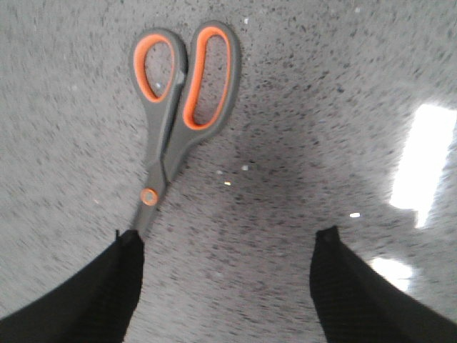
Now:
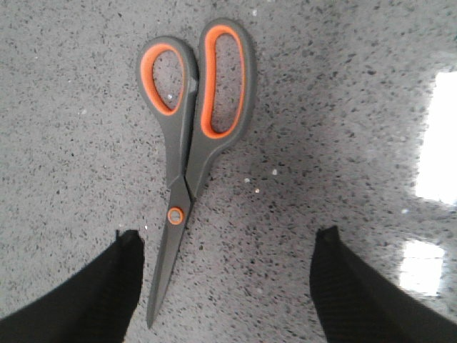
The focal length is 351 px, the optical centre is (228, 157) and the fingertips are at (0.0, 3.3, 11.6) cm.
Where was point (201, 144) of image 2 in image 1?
[181, 132]
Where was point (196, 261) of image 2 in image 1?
[164, 241]
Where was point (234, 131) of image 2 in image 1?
[213, 125]
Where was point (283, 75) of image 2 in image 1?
[263, 81]
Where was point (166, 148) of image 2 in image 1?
[147, 132]
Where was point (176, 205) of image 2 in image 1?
[150, 187]
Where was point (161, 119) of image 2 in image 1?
[146, 105]
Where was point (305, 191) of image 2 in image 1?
[270, 188]
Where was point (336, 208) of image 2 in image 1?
[296, 206]
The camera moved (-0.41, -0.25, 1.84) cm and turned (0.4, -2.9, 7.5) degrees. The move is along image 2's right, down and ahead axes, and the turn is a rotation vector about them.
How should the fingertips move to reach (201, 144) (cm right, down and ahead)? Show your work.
In image 1: (181, 132)
Lens distortion: small
With the camera's turn undone = (181, 132) rotated by (-0.4, 2.9, -7.5) degrees = (196, 140)
Shift in x = 196 - 201 = -5 px, too small to triangulate
Depth: about 21.0 cm
Right of the camera = (x - centre x) * depth / focal length = (201 - 228) * 21.0 / 351 = -1.6 cm
Down from the camera = (y - centre y) * depth / focal length = (144 - 157) * 21.0 / 351 = -0.8 cm
Offset = (right, down, depth) - fingertips = (-1.6, -0.8, 21.0) - (0.0, 3.3, 11.6) = (-1.6, -4.1, 9.4) cm
If I closed now, would that point be between the fingertips? no
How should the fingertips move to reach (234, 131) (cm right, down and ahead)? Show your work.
In image 1: (213, 125)
Lens distortion: small
With the camera's turn undone = (213, 125) rotated by (-0.4, 2.9, -7.5) degrees = (227, 129)
Shift in x = 227 - 234 = -7 px, too small to triangulate
Depth: about 20.3 cm
Right of the camera = (x - centre x) * depth / focal length = (234 - 228) * 20.3 / 351 = 0.3 cm
Down from the camera = (y - centre y) * depth / focal length = (131 - 157) * 20.3 / 351 = -1.5 cm
Offset = (right, down, depth) - fingertips = (0.3, -1.5, 20.3) - (0.0, 3.3, 11.6) = (0.3, -4.8, 8.7) cm
If I closed now, would that point be between the fingertips? no
